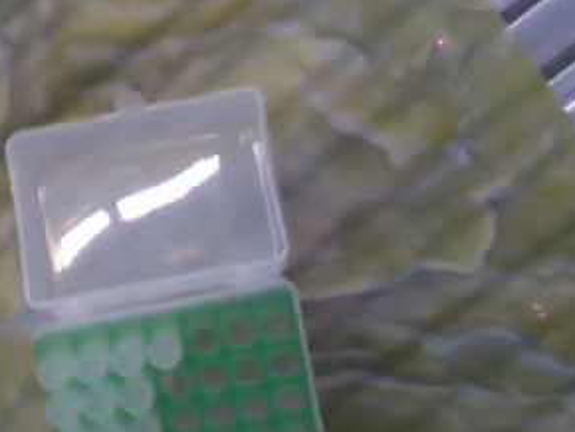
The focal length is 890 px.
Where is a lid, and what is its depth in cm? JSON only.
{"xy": [149, 218], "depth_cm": 54.1}
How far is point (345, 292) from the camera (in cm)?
54.4
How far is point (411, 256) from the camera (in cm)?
53.9
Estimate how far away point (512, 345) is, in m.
0.545
